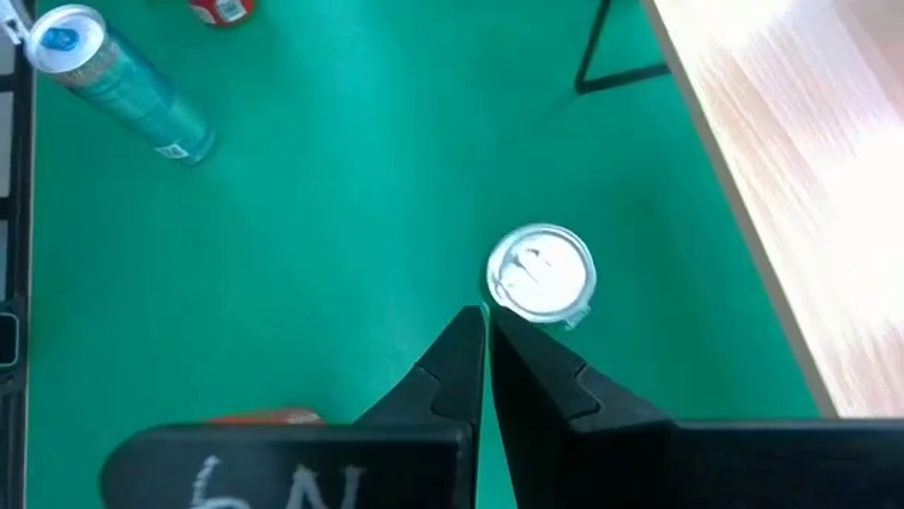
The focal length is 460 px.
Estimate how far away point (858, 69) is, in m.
0.23
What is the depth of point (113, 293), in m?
0.39
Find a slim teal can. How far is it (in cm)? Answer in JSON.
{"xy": [76, 50], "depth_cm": 29.2}
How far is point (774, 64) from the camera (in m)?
0.24
